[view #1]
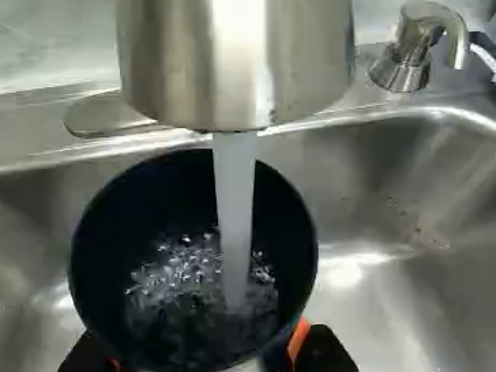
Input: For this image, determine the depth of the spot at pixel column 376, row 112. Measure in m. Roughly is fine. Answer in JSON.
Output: {"result_m": 0.32}
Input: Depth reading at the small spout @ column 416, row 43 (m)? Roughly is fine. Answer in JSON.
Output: {"result_m": 0.32}
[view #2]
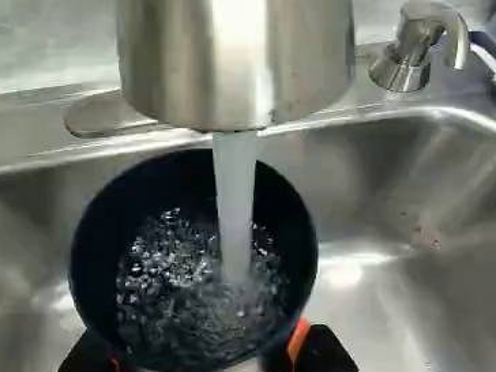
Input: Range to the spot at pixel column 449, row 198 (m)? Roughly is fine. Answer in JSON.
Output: {"result_m": 0.34}
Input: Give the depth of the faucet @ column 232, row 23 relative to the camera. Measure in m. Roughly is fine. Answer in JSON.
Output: {"result_m": 0.06}
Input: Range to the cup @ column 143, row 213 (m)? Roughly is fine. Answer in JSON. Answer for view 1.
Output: {"result_m": 0.13}
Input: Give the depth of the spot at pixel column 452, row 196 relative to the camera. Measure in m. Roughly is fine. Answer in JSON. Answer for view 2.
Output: {"result_m": 0.34}
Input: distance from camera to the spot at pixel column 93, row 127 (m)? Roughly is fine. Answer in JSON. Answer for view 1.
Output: {"result_m": 0.30}
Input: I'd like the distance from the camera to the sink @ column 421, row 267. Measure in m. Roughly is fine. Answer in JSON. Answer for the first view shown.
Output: {"result_m": 0.38}
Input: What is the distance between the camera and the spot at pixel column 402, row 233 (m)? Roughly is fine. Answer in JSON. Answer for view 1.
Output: {"result_m": 0.39}
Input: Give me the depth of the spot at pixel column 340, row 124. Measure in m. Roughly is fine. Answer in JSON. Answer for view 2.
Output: {"result_m": 0.32}
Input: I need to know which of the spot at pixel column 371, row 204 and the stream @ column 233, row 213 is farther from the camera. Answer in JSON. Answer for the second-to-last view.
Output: {"result": "spot at pixel column 371, row 204"}
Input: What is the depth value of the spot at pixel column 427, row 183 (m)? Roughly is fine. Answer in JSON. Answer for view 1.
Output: {"result_m": 0.35}
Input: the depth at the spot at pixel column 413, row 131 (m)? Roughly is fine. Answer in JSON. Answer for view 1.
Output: {"result_m": 0.33}
